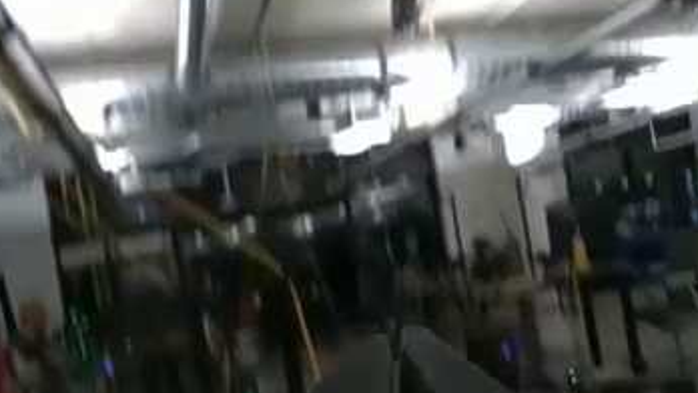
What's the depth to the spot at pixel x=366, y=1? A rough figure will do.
Somewhere near 440 cm.
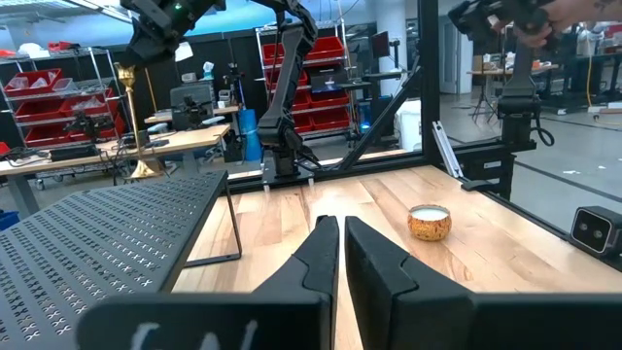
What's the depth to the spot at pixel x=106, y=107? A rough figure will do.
Somewhere near 356 cm.
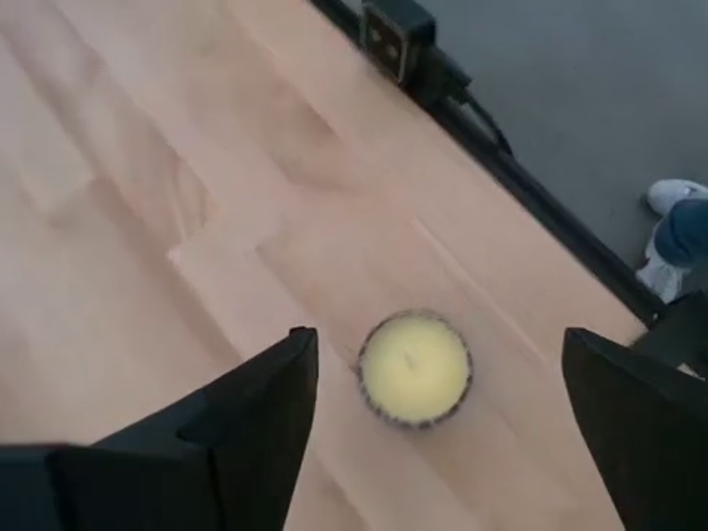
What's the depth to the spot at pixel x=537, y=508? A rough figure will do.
Somewhere near 25 cm.
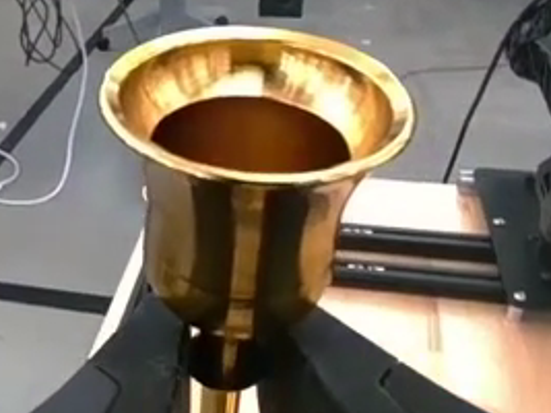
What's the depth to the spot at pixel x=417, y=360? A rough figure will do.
Somewhere near 57 cm.
